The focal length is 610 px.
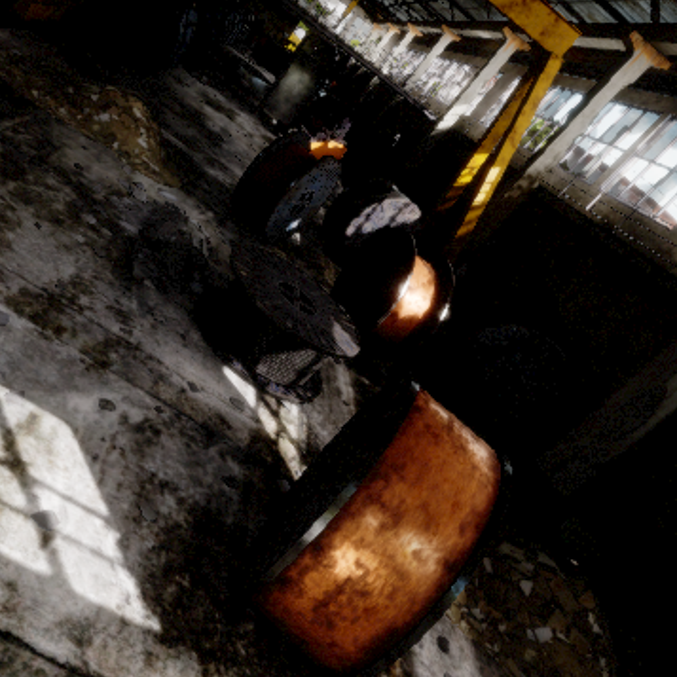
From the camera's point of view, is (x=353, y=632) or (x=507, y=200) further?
(x=507, y=200)

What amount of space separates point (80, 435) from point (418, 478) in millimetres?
2729

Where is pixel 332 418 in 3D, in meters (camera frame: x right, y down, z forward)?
(-0.14, 1.00, 8.12)

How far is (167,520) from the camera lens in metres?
4.86

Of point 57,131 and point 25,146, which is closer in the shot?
point 25,146

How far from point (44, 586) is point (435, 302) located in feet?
23.9

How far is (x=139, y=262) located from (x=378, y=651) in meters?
5.47

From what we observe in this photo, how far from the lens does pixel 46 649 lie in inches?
138

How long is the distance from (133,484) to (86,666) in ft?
4.85

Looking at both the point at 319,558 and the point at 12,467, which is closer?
the point at 319,558

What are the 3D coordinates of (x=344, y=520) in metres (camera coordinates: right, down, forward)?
(0.00, 1.09, 3.87)

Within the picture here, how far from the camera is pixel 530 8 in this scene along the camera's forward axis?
541 inches

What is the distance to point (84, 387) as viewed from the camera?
5.26m

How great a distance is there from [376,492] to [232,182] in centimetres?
1074

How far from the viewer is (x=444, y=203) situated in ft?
54.8

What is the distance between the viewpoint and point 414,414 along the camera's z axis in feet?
14.1

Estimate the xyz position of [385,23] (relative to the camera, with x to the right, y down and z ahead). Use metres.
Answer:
(3.82, -27.33, 51.13)

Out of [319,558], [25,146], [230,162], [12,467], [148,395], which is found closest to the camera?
[319,558]

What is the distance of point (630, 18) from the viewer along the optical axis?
19.2 m

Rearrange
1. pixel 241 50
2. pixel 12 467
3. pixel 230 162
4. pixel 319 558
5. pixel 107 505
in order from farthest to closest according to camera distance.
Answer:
pixel 241 50 > pixel 230 162 > pixel 107 505 > pixel 12 467 > pixel 319 558

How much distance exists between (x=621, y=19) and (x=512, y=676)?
15.6 metres

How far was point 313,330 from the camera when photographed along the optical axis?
746 cm

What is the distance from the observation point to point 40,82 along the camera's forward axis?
970 centimetres
